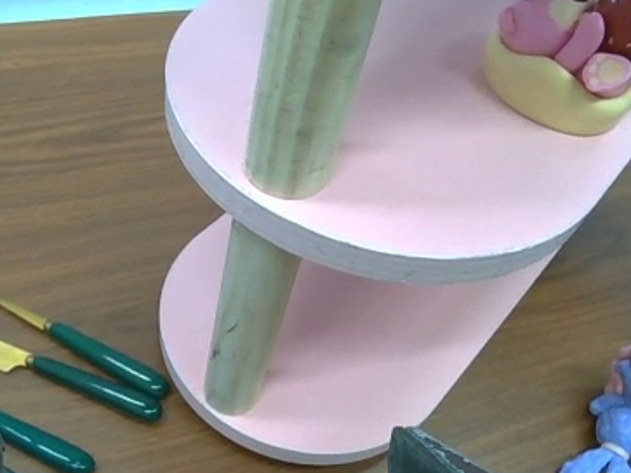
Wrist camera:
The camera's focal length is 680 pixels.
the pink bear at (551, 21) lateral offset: right by 12.6 cm
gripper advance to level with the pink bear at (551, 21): 16.6 cm
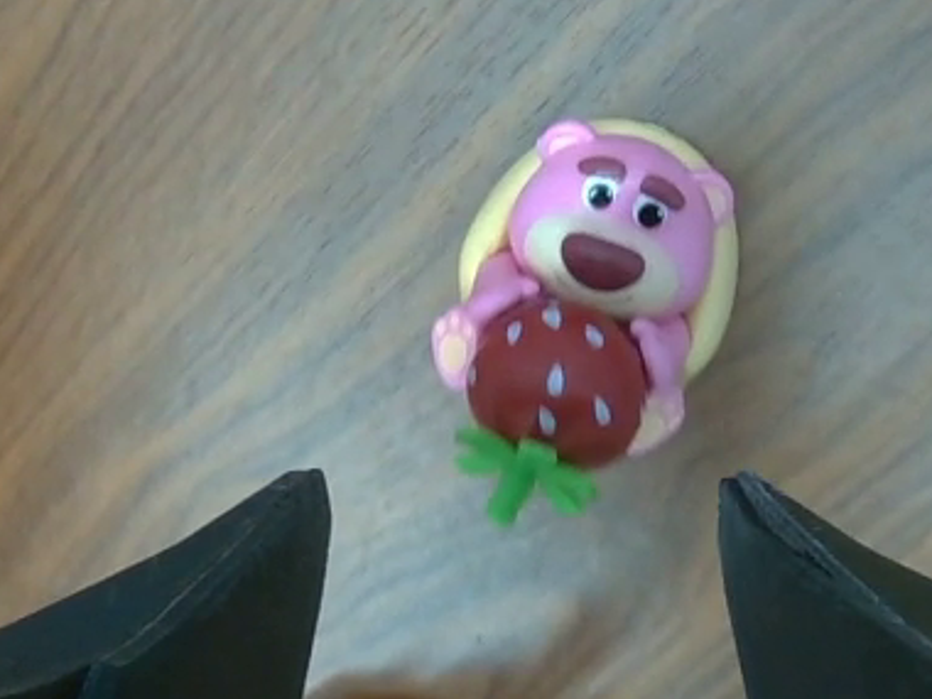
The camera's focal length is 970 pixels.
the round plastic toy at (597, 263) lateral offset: right by 1.3 cm
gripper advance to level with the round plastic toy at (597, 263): 3.5 cm
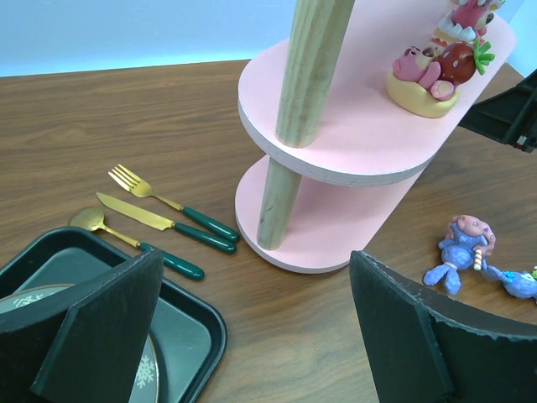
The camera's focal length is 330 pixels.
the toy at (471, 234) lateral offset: right by 24.2 cm
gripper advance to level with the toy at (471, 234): 14.6 cm
